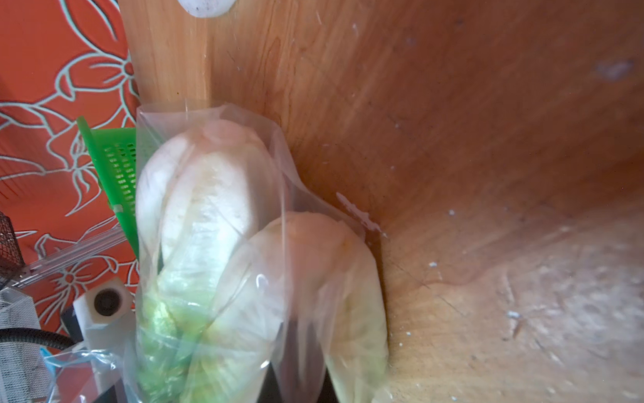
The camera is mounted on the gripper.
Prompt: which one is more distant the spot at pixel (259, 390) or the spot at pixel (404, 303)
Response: The spot at pixel (404, 303)

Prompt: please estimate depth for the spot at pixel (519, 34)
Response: 6.5 cm

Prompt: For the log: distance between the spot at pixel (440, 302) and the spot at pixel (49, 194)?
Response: 75.8 cm

